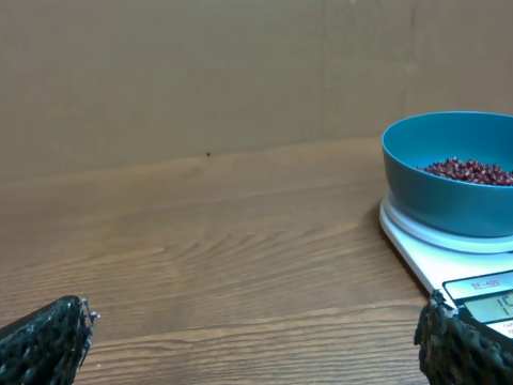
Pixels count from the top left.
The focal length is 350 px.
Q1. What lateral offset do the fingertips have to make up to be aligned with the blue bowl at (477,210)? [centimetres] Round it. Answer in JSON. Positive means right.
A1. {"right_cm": 18}

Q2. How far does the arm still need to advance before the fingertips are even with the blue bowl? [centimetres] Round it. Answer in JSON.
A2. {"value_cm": 17}

